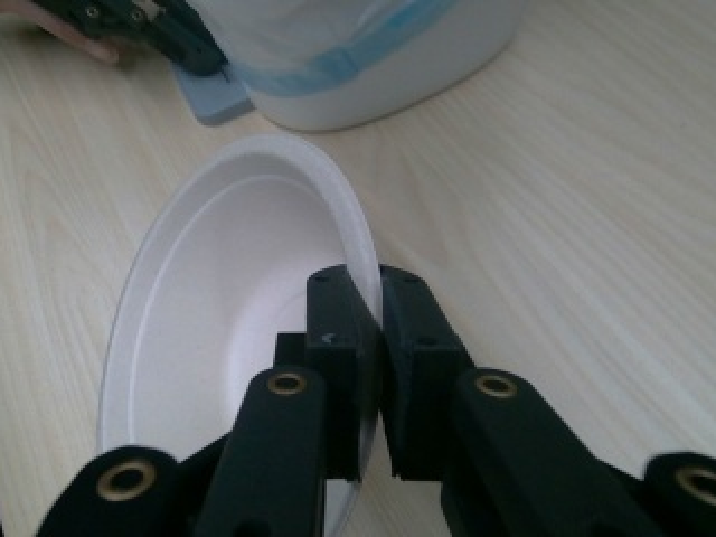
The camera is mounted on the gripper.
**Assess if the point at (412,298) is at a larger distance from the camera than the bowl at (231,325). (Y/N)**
N.

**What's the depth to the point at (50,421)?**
Maybe 21.8 centimetres.

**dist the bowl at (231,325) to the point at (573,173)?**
Close to 19.1 centimetres.

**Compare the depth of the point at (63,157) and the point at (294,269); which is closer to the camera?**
It's the point at (294,269).

